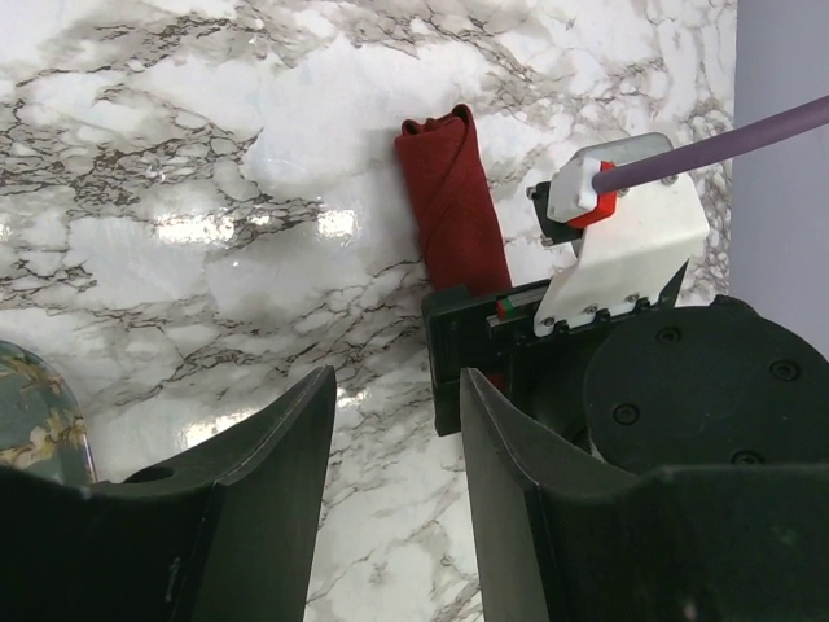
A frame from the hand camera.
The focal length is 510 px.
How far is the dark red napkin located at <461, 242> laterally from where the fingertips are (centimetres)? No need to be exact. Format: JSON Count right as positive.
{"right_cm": 3}

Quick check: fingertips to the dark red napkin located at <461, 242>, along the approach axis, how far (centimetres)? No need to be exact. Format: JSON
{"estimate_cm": 15}

